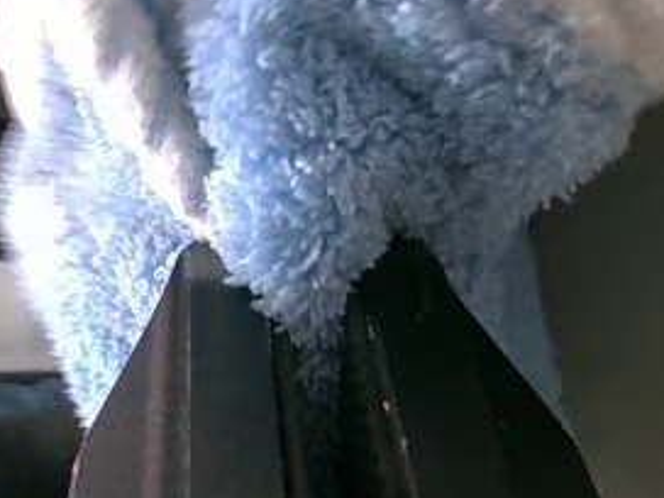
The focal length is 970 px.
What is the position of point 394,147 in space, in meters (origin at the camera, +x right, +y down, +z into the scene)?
(0.004, -0.007, 0.070)

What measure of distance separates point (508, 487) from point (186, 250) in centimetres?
2.8

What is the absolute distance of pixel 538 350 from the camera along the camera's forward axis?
9.3cm

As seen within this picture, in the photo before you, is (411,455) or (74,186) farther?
(74,186)

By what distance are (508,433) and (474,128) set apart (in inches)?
0.84

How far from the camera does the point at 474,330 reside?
0.071m

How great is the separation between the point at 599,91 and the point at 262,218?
0.99 inches

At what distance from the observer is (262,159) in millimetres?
69

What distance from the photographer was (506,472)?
0.217ft

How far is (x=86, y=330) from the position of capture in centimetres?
9.6

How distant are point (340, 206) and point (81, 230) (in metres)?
0.032

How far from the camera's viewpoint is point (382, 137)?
70 millimetres

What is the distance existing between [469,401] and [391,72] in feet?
0.077

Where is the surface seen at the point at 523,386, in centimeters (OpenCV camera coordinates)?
(1.3, 0.9, 7.0)

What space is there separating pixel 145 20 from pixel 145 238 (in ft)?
0.064

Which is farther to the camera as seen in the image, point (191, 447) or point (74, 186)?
point (74, 186)

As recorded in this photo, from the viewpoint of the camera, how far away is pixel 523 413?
0.069 metres

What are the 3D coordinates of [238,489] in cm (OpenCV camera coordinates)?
(-0.6, 1.5, 6.2)

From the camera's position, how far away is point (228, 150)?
0.071 m

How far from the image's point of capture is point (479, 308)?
84 millimetres
